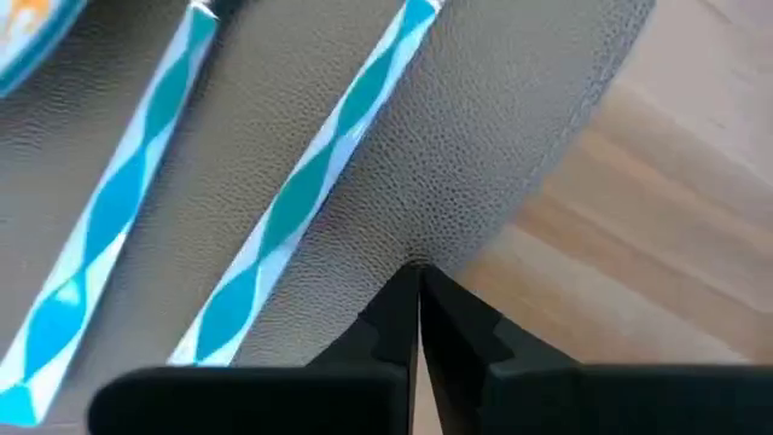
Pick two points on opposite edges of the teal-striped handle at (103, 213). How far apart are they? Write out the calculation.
True size ≈ 1.2 cm
Edges: (86, 205), (130, 227)
Size in the image = √((130 - 86)² + (227 - 205)²) = 49 px
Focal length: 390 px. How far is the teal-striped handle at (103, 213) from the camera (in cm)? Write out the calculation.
Depth = focal length × true size / size in the image = 390 × 1.2 / 49 = 9.6 cm
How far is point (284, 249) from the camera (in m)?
0.10
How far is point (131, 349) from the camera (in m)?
0.11
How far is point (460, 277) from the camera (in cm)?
11.3
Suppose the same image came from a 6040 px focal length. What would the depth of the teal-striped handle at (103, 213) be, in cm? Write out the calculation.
Depth = focal length × true size / size in the image = 6040 × 1.2 / 49 = 147.9 cm
